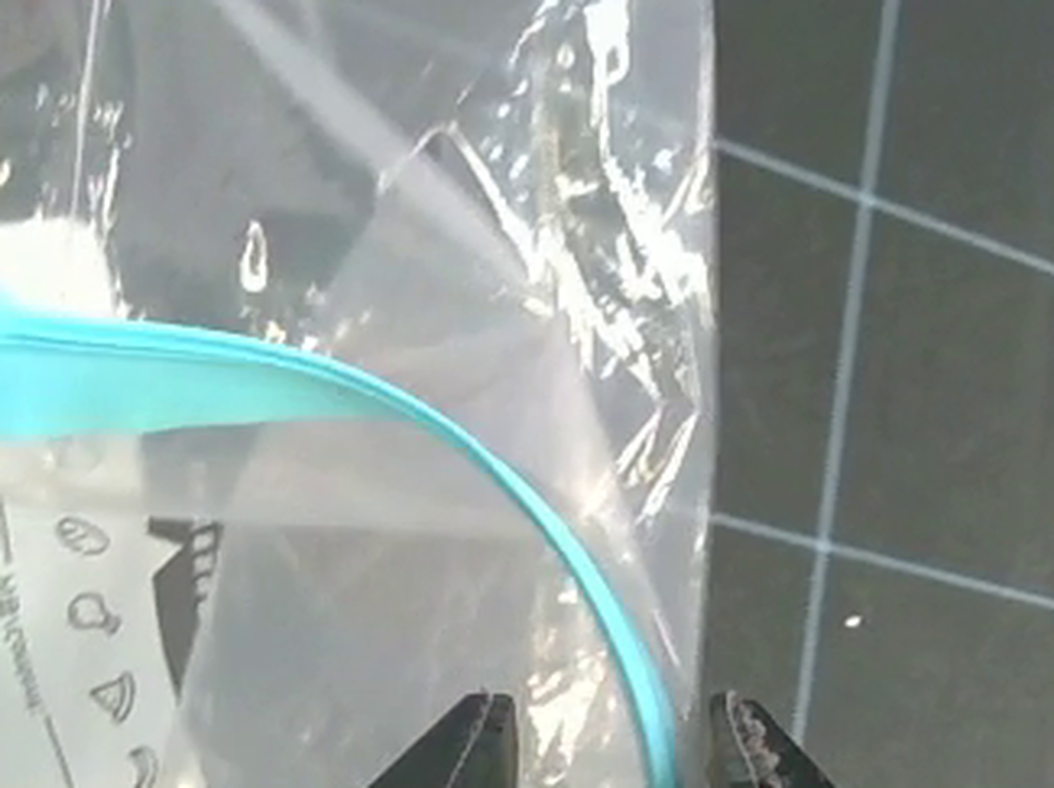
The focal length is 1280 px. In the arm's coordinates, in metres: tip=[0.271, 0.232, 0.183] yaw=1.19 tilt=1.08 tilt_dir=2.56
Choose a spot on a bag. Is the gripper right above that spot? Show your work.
Bag: at (445, 222)
Going straight down, the gripper lands at: (365, 760)
Error right in the picture ≈ 0.013 m
Error up in the picture ≈ 0.134 m
Picture right, in the arm's axes = (cos(yaw), sin(yaw)) = (cos(1.19), sin(1.19)) = (0.372, 0.928)
Picture up, in the arm's axes = (-sin(yaw), cos(yaw)) = (-0.928, 0.372)
Move = error right · picture right + error up · picture up = 0.013 · (0.372, 0.928) + 0.134 · (-0.928, 0.372) = (-0.120, 0.062) m
New position = tip + move = (0.271, 0.232) + (-0.120, 0.062) = (0.151, 0.294) m
Length of the move = √((-0.120)² + 0.062²) = 0.135 m
Lined up (within 0.02 m)? 0.135 ≥ 0.02, so no
